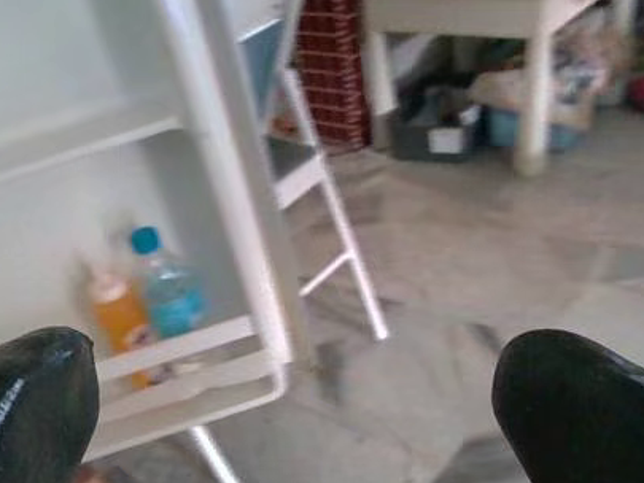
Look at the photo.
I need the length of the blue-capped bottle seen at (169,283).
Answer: 11.4 centimetres
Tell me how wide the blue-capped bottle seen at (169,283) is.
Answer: 5.6 centimetres
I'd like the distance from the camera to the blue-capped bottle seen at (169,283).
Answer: 64.8 centimetres
